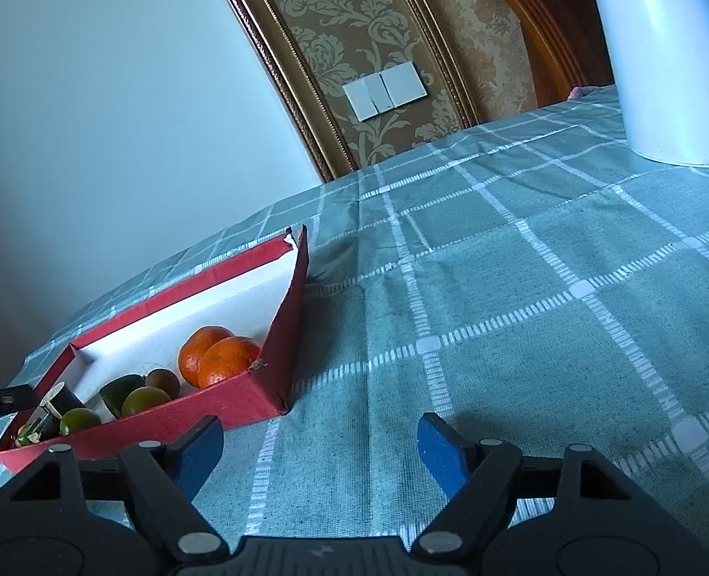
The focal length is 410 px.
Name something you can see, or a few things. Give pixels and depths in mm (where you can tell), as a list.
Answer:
- box (269,381): 204 mm
- white kettle (677,57)
- teal checked tablecloth (517,309): 206 mm

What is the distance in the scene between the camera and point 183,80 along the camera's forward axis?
2.537ft

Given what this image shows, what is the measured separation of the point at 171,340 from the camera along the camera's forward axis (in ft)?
1.146

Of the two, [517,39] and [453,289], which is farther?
[517,39]

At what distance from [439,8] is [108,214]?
937mm

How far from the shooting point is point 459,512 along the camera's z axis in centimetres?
6.3

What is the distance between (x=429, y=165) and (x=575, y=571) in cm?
49.9

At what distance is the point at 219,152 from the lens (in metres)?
0.853

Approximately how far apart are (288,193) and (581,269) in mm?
791

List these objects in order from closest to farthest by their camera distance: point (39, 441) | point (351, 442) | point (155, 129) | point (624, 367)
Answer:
point (624, 367) < point (351, 442) < point (39, 441) < point (155, 129)

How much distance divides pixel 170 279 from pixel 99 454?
1.197 feet

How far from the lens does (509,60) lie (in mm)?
913

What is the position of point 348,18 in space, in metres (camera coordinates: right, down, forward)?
(-0.001, -0.583, 0.750)

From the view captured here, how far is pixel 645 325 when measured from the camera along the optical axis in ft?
0.509

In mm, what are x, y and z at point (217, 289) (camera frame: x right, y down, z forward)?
(-129, 0, 374)

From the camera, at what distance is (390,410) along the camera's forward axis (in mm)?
182

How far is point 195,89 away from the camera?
78.7 centimetres
